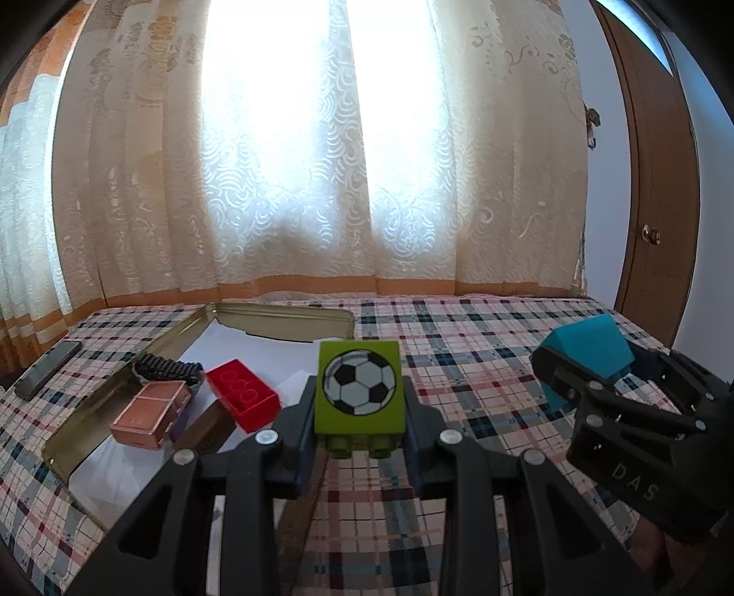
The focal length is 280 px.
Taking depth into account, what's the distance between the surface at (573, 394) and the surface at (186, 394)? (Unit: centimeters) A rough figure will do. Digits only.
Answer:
26
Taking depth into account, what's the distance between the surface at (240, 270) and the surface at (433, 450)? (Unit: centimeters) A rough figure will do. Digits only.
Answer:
45
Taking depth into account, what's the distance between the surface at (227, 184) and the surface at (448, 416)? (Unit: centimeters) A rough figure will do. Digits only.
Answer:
43
